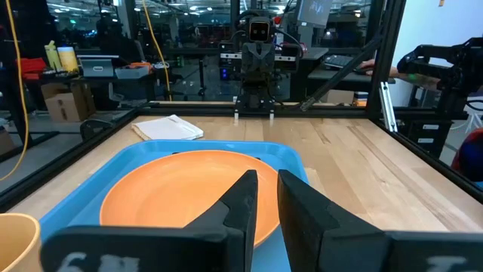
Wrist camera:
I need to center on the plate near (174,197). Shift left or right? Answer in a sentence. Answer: In this image, the plate near (174,197) sits on the gripper's left.
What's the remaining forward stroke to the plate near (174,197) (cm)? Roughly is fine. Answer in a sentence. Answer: Along the tool axis, the plate near (174,197) sits beyond the tool tip by 23 centimeters.
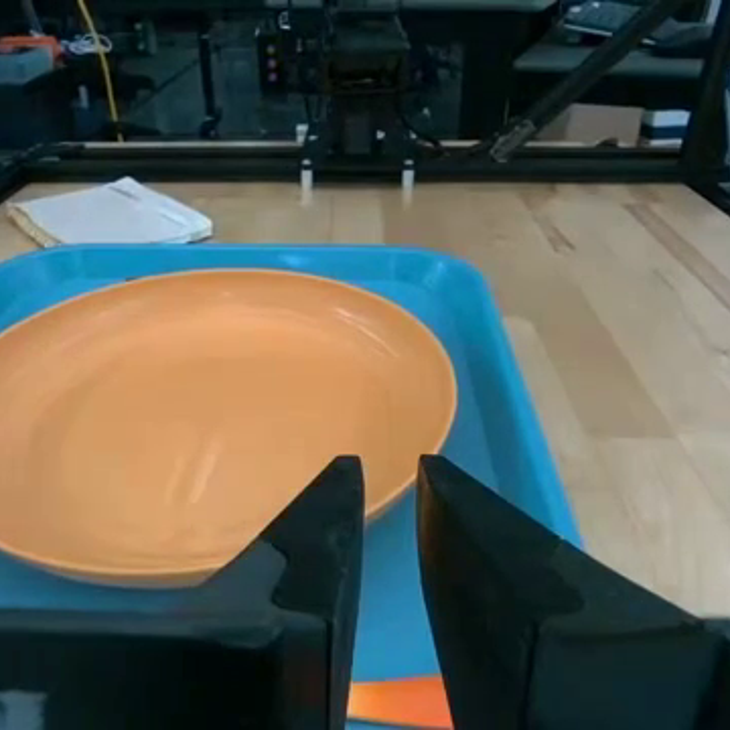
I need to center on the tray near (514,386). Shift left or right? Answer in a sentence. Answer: In this image, the tray sits on the gripper's right.
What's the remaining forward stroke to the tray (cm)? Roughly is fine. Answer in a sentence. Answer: Along the tool axis, the tray sits beyond the tool tip by 22 centimeters.
